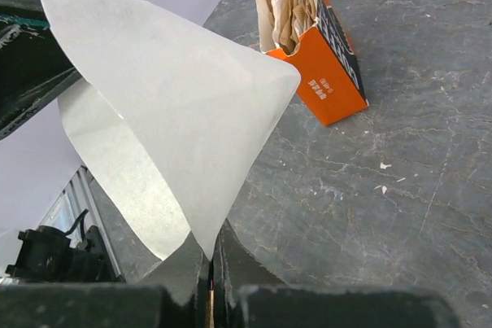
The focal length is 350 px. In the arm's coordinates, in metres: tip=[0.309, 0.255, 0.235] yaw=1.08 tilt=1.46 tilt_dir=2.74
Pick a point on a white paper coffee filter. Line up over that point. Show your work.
White paper coffee filter: pixel (197, 91)
Where the gripper would land: (380, 306)
Error right in the image ≈ 0.032 m (measured parallel to the ground, though from here the point appears left of the landing spot)
Error up in the image ≈ 0.021 m
Image right, in the arm's axes = (cos(yaw), sin(yaw)) = (cos(1.08), sin(1.08)) = (0.471, 0.882)
Image up, in the arm's axes = (-sin(yaw), cos(yaw)) = (-0.882, 0.471)
Move = error right × image right + error up × image up = 0.032 × (0.471, 0.882) + 0.021 × (-0.882, 0.471) = (-0.003, 0.038) m
New position = tip + move = (0.309, 0.255) + (-0.003, 0.038) = (0.306, 0.293) m
Distance to move = √((-0.003)² + 0.038²) = 0.038 m
Lined up already (within 0.02 m)? 0.038 ≥ 0.02, so no
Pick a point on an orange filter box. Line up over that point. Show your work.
Orange filter box: pixel (324, 59)
Where the gripper would land: (380, 306)
Error right in the image ≈ 0.028 m (measured parallel to the ground, though from here the point appears left of the landing spot)
Error up in the image ≈ 0.201 m
Image right, in the arm's axes = (cos(yaw), sin(yaw)) = (cos(1.08), sin(1.08)) = (0.471, 0.882)
Image up, in the arm's axes = (-sin(yaw), cos(yaw)) = (-0.882, 0.471)
Move = error right × image right + error up × image up = 0.028 × (0.471, 0.882) + 0.201 × (-0.882, 0.471) = (-0.164, 0.119) m
New position = tip + move = (0.309, 0.255) + (-0.164, 0.119) = (0.145, 0.374) m
Distance to move = √((-0.164)² + 0.119²) = 0.203 m
Lined up already (within 0.02 m)? 0.203 ≥ 0.02, so no
